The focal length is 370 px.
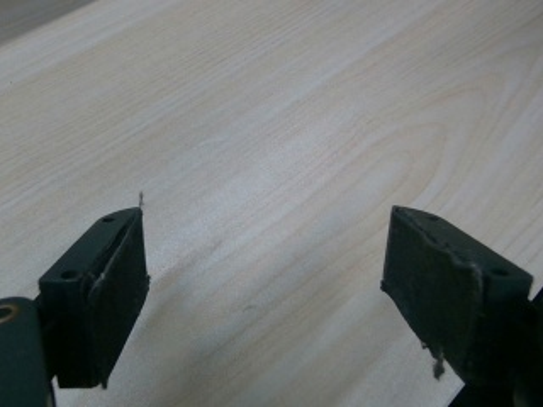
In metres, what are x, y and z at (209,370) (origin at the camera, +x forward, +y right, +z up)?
(0.108, -0.019, -0.050)

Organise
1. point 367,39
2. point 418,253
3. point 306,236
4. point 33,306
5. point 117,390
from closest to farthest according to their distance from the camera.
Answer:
point 33,306
point 418,253
point 117,390
point 306,236
point 367,39

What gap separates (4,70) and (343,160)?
14.6 cm

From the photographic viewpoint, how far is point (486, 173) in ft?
0.49

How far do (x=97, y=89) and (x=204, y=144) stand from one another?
0.173ft

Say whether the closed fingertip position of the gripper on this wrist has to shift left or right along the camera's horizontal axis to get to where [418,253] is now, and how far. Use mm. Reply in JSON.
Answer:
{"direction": "right", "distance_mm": 32}

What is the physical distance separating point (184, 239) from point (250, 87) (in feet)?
0.24

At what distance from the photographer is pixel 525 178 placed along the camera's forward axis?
151 millimetres

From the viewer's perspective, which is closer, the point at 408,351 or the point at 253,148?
the point at 408,351

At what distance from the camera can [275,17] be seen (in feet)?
0.57

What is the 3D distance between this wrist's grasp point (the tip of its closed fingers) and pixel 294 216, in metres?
0.02

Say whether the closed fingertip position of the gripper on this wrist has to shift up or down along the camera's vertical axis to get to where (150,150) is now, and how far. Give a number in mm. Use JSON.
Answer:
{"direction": "up", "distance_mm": 28}

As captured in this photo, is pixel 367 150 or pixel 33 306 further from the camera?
pixel 367 150

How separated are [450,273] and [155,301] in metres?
0.08

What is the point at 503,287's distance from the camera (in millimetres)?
66

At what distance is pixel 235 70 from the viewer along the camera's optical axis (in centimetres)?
15.9

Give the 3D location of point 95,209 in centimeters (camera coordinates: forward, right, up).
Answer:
(12.5, -6.2, -0.2)

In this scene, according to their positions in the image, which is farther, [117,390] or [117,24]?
[117,24]

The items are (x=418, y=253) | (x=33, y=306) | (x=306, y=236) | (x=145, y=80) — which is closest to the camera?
(x=33, y=306)

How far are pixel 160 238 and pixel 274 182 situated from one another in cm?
4.6

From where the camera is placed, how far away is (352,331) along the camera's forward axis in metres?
0.12

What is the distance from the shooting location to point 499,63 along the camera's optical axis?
17.7 centimetres

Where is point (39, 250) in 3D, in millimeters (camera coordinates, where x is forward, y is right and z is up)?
(117, -78, -16)

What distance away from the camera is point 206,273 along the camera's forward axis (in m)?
0.12

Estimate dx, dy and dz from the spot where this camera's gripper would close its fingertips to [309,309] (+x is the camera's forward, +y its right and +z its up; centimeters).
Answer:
(0.6, 1.3, -2.7)

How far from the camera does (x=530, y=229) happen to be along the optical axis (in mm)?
142

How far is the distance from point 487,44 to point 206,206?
0.506 feet
